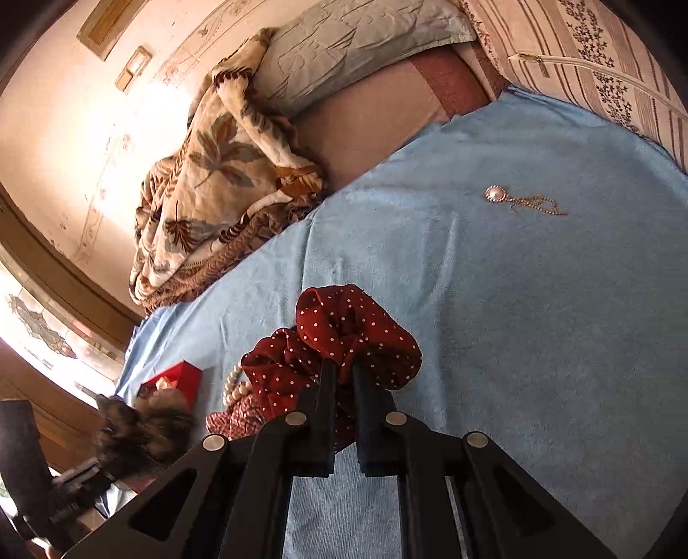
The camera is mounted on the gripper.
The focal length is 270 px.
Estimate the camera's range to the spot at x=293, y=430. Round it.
approx. 7 cm
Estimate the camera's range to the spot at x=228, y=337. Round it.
approx. 37 cm
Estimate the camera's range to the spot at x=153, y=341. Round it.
approx. 63 cm
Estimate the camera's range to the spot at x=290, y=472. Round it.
approx. 7 cm
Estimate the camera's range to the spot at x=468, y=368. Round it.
approx. 15 cm
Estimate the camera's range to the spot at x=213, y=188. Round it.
approx. 41 cm
